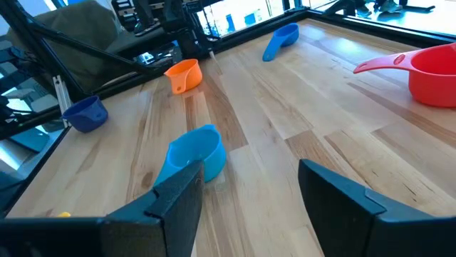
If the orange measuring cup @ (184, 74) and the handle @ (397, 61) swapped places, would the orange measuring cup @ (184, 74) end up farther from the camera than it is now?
no
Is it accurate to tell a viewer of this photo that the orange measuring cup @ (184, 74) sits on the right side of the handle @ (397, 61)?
no
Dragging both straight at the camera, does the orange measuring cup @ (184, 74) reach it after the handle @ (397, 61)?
yes
